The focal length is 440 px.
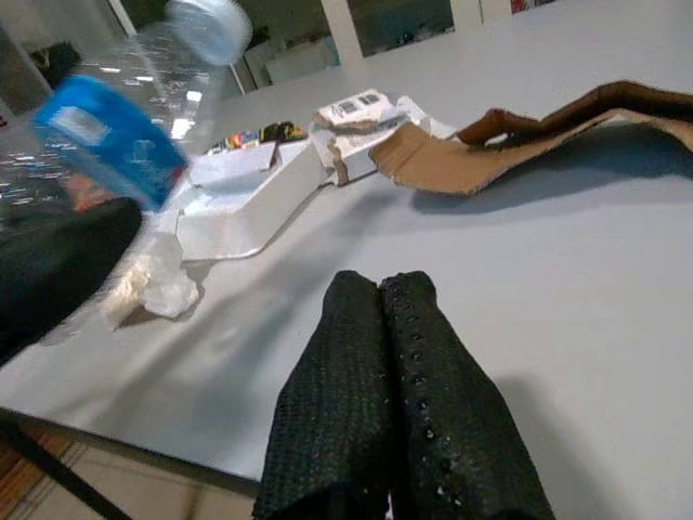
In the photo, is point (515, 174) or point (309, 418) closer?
point (309, 418)

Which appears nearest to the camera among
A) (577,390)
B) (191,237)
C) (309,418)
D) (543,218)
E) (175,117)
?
(309,418)

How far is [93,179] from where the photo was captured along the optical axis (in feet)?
0.497

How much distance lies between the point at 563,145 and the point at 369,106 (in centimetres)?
15.8

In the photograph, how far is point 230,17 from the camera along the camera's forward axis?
7.20 inches

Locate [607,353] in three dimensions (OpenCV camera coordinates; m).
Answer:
(0.086, 0.031, 0.141)

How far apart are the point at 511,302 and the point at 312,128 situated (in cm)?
27.4

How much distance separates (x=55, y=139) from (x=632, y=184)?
9.48 inches

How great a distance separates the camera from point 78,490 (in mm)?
735

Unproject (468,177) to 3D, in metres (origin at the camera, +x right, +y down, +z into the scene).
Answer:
(0.067, -0.043, 0.234)

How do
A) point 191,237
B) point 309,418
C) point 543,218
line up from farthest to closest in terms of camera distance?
point 191,237
point 543,218
point 309,418

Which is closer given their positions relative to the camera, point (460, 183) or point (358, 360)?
point (358, 360)

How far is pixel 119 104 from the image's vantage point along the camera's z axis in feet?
0.496

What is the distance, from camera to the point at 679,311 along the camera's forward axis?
0.144m

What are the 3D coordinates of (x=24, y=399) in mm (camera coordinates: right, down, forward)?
(-174, 78, 240)

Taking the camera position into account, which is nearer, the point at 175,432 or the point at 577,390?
the point at 577,390

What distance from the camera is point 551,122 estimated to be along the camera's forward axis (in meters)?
0.235

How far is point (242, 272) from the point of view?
27.0 centimetres

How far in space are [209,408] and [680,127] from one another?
0.781 ft

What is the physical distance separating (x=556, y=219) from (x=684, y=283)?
63 mm

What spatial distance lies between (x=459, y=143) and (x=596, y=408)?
20.7 centimetres

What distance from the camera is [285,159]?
13.59 inches

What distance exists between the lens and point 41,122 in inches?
5.69
